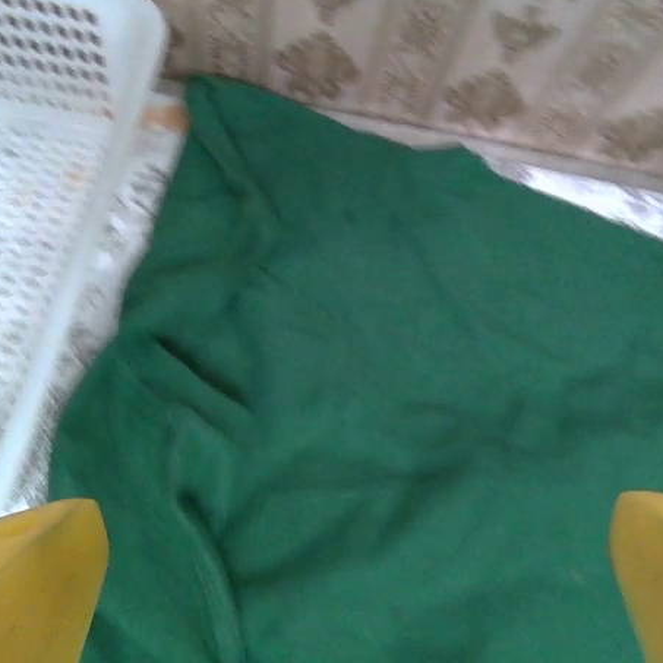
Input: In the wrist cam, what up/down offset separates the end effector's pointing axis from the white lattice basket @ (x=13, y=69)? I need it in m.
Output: 0.052 up
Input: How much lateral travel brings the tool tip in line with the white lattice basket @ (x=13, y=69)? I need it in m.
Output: 0.239 to the left
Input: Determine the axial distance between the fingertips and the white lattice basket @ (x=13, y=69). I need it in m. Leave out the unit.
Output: 0.365
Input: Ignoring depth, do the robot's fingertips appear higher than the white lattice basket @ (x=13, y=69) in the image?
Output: no
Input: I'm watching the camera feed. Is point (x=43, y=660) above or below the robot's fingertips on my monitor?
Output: below
